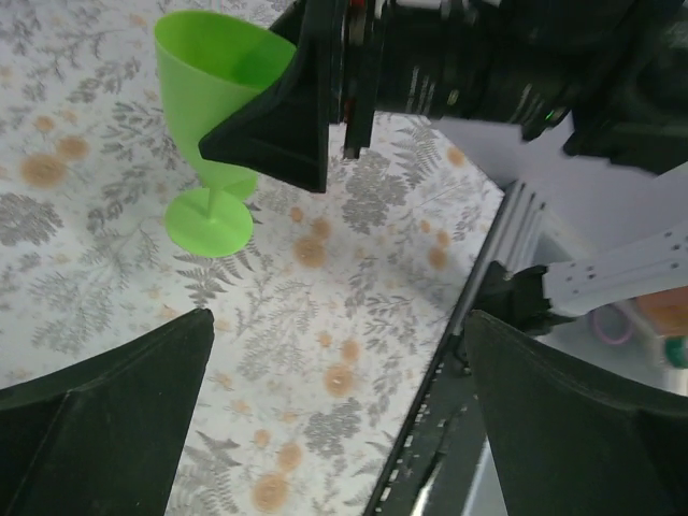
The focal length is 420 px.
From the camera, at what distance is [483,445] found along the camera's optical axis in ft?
1.983

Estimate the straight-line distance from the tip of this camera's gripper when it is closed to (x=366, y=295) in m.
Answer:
0.445

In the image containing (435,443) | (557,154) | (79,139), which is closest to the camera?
(79,139)

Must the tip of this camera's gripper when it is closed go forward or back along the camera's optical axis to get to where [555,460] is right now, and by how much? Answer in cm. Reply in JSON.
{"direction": "back", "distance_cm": 6.2}

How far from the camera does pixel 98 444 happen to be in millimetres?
82

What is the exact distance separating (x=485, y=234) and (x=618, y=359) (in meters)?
0.377

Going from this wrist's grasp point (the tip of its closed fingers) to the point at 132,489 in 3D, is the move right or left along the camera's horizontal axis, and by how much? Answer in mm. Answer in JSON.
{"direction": "left", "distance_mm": 45}

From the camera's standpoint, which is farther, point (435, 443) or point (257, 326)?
point (435, 443)

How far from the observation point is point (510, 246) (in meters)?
0.763

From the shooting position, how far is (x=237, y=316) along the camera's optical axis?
499mm

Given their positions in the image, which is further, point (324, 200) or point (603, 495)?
point (324, 200)

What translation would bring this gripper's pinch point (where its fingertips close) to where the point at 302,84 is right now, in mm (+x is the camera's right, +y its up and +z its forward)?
(-17, 104, 49)

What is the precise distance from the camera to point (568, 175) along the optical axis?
78.6 centimetres

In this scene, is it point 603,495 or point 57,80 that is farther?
point 57,80

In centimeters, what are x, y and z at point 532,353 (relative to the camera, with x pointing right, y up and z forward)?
(4.6, -2.2, 10.2)

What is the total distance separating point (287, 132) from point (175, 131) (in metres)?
0.080

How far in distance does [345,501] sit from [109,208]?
0.437 m

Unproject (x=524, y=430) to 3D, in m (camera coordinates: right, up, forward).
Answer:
(0.043, -0.041, 0.102)

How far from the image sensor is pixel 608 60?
0.204 meters

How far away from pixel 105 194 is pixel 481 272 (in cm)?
55.8

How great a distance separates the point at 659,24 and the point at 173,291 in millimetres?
464

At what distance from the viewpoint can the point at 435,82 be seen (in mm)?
214

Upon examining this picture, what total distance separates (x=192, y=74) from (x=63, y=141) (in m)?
0.345

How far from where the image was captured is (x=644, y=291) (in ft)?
1.492

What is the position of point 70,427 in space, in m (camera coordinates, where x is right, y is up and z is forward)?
(-0.049, -0.029, 0.073)

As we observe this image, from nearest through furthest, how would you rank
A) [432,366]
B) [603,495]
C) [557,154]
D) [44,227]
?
[603,495]
[44,227]
[432,366]
[557,154]

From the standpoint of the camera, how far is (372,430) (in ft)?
1.755
